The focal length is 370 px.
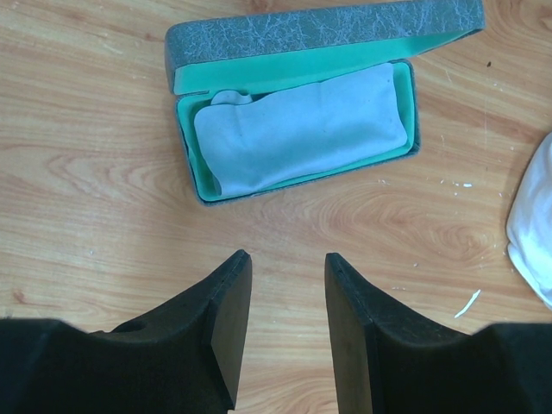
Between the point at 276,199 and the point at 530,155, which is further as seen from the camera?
the point at 530,155

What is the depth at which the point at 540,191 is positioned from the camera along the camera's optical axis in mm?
294

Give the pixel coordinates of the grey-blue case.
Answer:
[329,33]

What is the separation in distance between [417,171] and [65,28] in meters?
0.25

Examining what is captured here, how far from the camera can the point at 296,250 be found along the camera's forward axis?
265mm

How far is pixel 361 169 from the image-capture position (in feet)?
0.89

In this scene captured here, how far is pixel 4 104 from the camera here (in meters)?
0.20

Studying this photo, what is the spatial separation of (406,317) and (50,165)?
0.690ft

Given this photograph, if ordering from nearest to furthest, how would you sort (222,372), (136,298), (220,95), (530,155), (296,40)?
(222,372) → (296,40) → (220,95) → (136,298) → (530,155)

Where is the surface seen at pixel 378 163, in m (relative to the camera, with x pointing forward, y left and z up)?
(0.259, -0.072, 0.030)

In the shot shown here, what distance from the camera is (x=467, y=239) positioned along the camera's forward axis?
0.31 metres

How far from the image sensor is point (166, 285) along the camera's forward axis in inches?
9.55

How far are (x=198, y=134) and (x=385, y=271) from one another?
17.6 cm

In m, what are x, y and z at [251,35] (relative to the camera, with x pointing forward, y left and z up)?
(0.151, 0.010, 0.069)

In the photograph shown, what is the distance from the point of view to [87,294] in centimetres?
22.9

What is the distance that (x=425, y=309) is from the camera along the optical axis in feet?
1.01

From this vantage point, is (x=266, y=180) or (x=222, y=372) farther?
(x=266, y=180)
